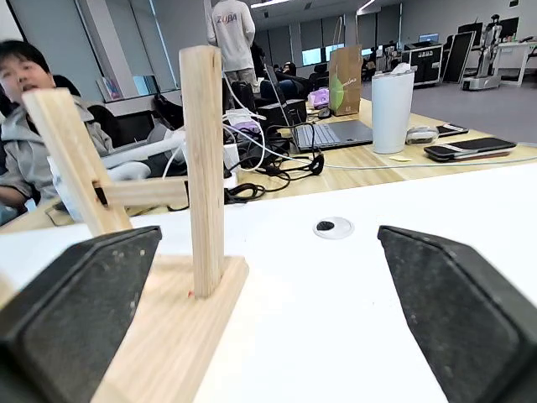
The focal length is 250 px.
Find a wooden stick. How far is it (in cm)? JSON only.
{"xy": [200, 62], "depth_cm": 17.6}
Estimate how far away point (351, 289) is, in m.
0.264
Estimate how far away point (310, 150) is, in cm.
74.9
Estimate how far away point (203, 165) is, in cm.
20.3
